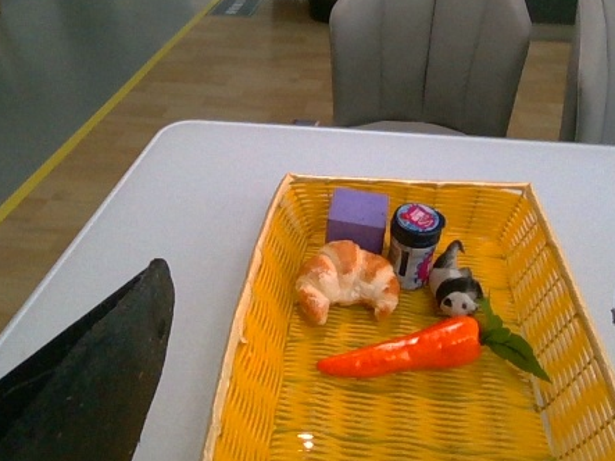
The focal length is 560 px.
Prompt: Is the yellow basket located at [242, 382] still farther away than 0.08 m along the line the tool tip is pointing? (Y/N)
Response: Y

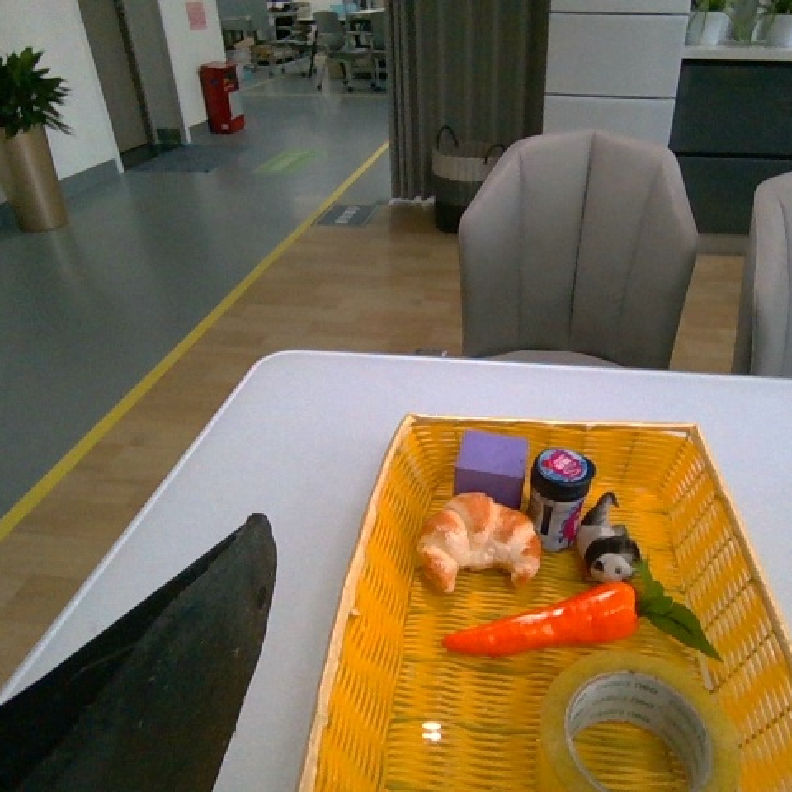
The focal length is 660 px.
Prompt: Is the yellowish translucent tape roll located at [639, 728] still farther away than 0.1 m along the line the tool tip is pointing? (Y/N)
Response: Y

